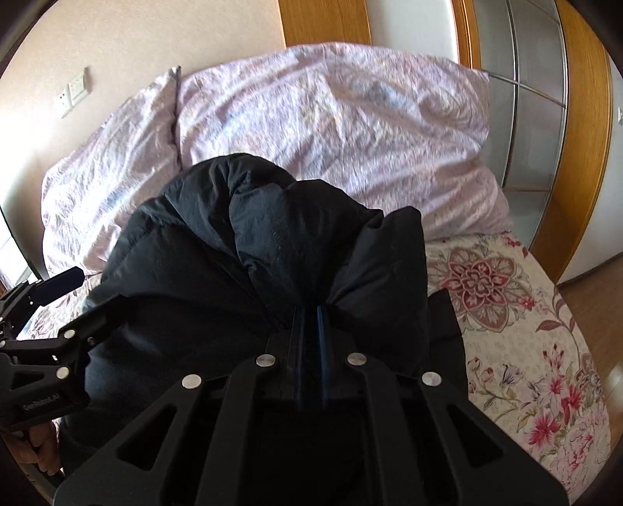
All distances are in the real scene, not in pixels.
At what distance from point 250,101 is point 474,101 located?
372mm

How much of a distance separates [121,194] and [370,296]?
45.7cm

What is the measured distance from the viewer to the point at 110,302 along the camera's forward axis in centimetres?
9.6

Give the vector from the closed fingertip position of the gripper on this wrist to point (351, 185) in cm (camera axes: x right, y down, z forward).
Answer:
(5.3, -12.9, 17.5)

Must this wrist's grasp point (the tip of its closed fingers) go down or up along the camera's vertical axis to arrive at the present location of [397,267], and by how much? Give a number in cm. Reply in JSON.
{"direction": "up", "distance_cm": 3.1}

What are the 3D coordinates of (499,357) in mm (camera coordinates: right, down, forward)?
(211, 114, 186)

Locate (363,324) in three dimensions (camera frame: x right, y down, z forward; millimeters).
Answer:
(22, 29, 96)

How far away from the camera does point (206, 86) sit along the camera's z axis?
1.007 ft

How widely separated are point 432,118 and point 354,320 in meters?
0.348

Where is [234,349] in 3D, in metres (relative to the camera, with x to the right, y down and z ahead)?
(-0.035, 0.043, 0.101)

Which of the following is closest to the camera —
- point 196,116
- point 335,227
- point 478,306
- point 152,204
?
point 335,227

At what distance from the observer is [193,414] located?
0.047 meters

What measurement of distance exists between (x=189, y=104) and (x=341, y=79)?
24.9 centimetres

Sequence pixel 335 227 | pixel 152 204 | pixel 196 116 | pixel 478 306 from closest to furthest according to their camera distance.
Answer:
pixel 335 227
pixel 152 204
pixel 478 306
pixel 196 116

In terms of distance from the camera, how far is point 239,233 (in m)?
0.115

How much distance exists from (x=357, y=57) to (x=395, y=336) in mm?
386

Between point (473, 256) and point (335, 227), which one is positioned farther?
point (473, 256)

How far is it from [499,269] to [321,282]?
0.327m

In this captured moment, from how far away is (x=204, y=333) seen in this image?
0.338ft

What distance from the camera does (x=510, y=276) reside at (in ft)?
0.865

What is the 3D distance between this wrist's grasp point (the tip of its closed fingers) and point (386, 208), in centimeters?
23.5

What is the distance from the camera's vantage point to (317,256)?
0.105 m

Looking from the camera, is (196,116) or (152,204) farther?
(196,116)

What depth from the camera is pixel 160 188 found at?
34.1 centimetres

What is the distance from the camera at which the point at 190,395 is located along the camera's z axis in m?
0.053

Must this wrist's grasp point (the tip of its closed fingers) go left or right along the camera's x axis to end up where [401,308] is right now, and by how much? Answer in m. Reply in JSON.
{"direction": "right", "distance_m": 0.037}

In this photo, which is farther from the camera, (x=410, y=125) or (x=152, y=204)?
(x=410, y=125)
